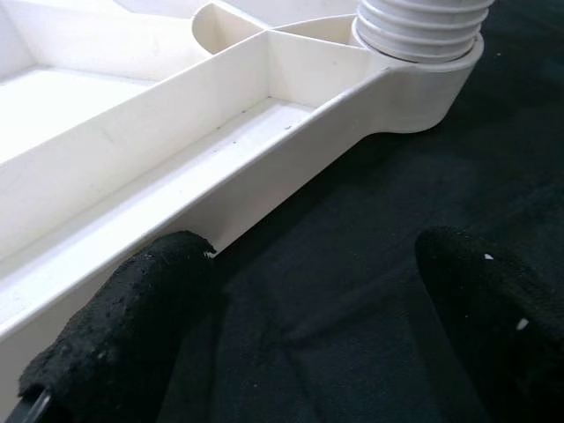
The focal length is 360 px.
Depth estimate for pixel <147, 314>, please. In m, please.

Close to 0.066 meters.

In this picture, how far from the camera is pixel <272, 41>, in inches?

6.8 inches, roughly.

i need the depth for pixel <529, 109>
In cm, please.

Roughly 19.7 centimeters.

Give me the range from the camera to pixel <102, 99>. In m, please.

The camera is 0.204 meters from pixel <102, 99>.

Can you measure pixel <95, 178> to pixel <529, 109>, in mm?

~224 millimeters

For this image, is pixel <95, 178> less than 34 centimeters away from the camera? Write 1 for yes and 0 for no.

1

